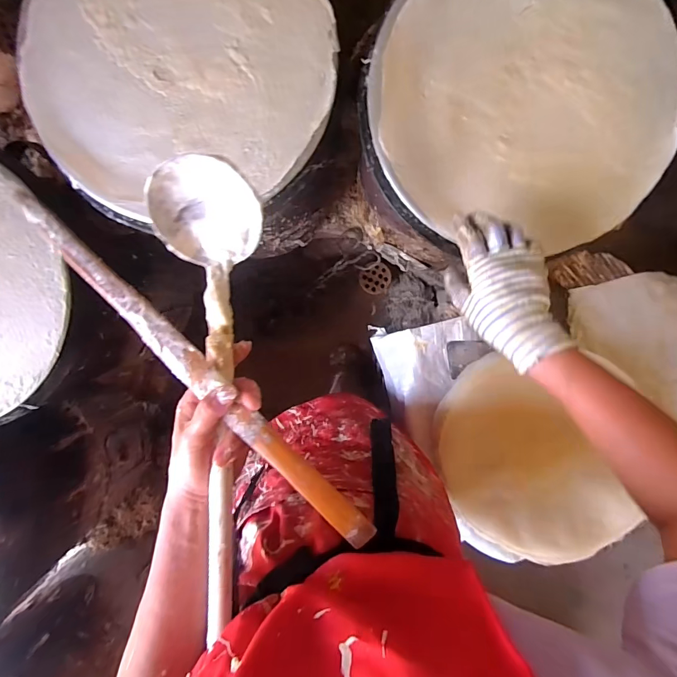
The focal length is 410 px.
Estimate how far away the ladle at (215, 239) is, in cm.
34.6
